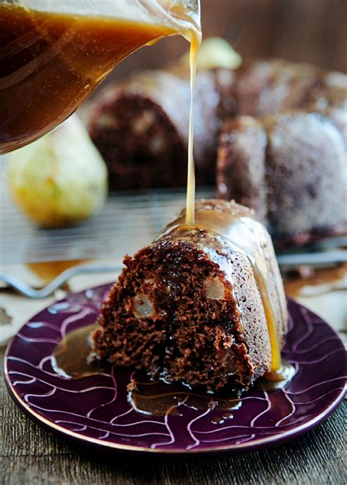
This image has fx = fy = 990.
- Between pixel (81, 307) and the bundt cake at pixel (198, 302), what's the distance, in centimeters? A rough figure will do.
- ~12 cm
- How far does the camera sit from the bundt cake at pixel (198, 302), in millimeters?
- ~521 mm
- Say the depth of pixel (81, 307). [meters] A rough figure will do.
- ~0.61 m
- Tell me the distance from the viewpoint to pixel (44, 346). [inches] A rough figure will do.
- ~22 in
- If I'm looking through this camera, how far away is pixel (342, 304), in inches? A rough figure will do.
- ~26 in
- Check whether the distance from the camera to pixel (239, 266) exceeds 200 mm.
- yes
